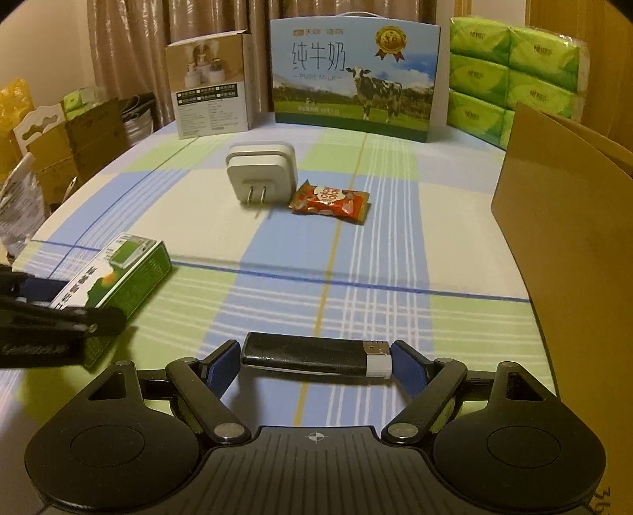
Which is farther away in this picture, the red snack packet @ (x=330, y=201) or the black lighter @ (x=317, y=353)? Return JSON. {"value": "red snack packet"}
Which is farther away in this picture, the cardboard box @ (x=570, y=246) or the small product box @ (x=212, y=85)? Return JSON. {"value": "small product box"}
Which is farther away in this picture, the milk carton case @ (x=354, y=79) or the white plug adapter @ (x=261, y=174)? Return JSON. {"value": "milk carton case"}
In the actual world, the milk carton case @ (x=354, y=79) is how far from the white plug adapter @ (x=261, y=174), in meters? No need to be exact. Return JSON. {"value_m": 0.28}
